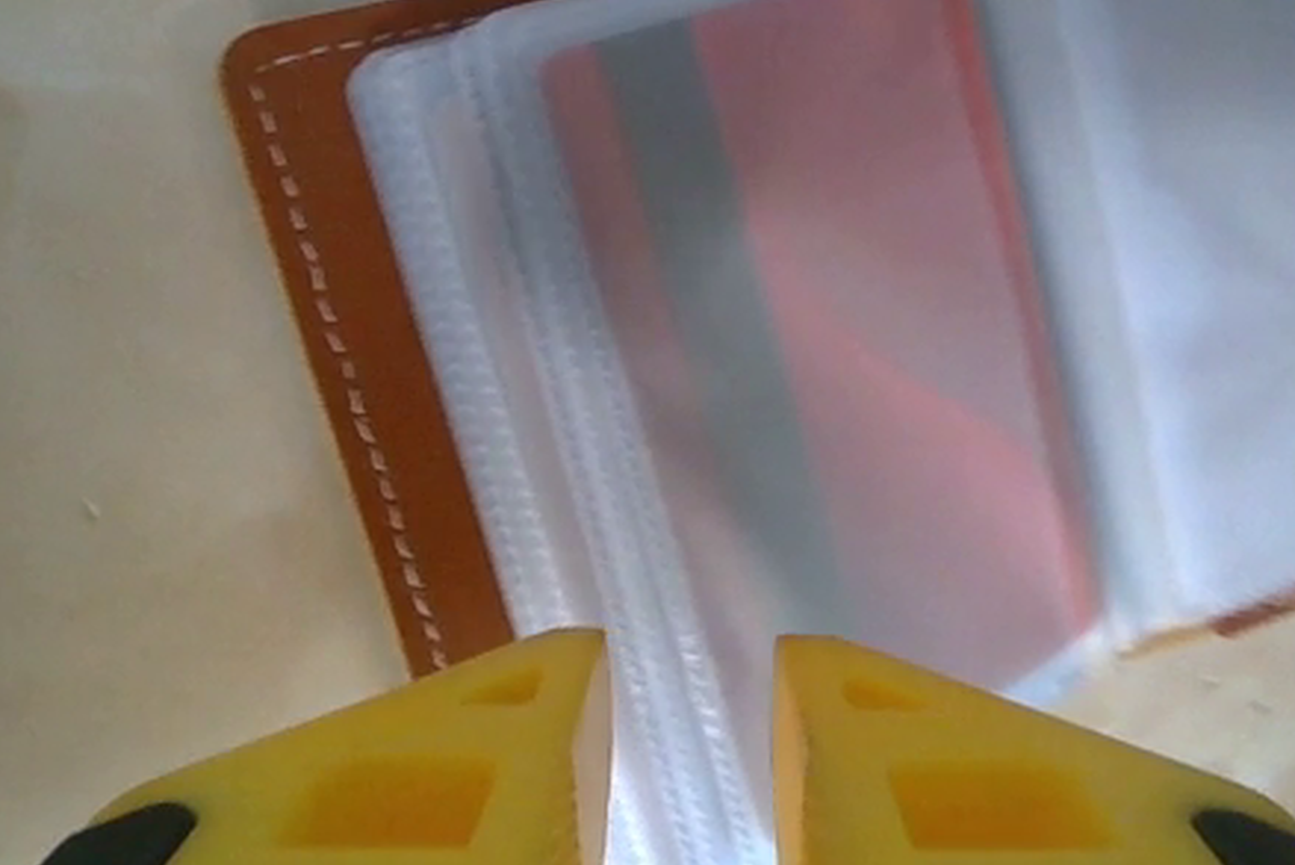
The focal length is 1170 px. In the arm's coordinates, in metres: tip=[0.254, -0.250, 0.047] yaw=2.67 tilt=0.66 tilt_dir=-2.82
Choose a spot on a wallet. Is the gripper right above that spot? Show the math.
Wallet: at (1013, 278)
Spot straight below the gripper: (569, 607)
Gap right in the picture ~ 0.052 m
Gap up in the picture ~ 0.033 m
Picture right, in the arm's axes = (cos(yaw), sin(yaw)) = (cos(2.67), sin(2.67)) = (-0.891, 0.454)
Picture up, in the arm's axes = (-sin(yaw), cos(yaw)) = (-0.454, -0.891)
Move = gap right * picture right + gap up * picture up = 0.052 * (-0.891, 0.454) + 0.033 * (-0.454, -0.891) = (-0.061, -0.006) m
New position = tip + move = (0.254, -0.250) + (-0.061, -0.006) = (0.193, -0.256) m
Length of the move = sqrt((-0.061)**2 + (-0.006)**2) = 0.061 m
Lined up (within 0.02 m)? 0.061 >= 0.02, so no
